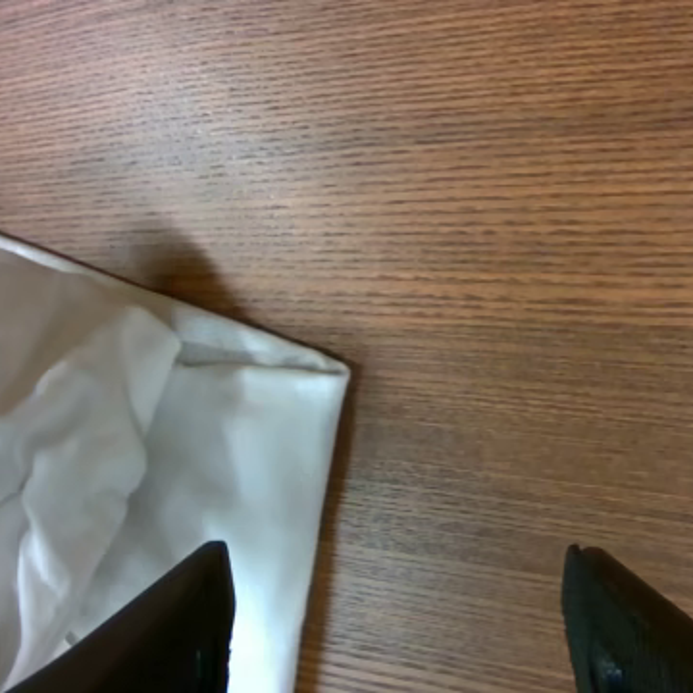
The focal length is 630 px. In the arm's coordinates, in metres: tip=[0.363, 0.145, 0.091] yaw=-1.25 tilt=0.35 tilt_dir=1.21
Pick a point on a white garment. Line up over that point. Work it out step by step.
White garment: pixel (99, 426)
Going straight down, the gripper lands at: (505, 393)
Gap right in the picture ≈ -0.123 m
Gap up in the picture ≈ -0.013 m
Picture right, in the arm's axes = (cos(yaw), sin(yaw)) = (cos(-1.25), sin(-1.25)) = (0.315, -0.949)
Picture up, in the arm's axes = (-sin(yaw), cos(yaw)) = (0.949, 0.315)
Move = gap right * picture right + gap up * picture up = -0.123 * (0.315, -0.949) + (-0.013) * (0.949, 0.315) = (-0.051, 0.113) m
Goal = tip + move = (0.363, 0.145) + (-0.051, 0.113) = (0.312, 0.258) m
Length of the move = sqrt((-0.051)^2 + 0.113^2) = 0.124 m
Lined up to begin with (within 0.02 m)? 0.124 >= 0.02, so no
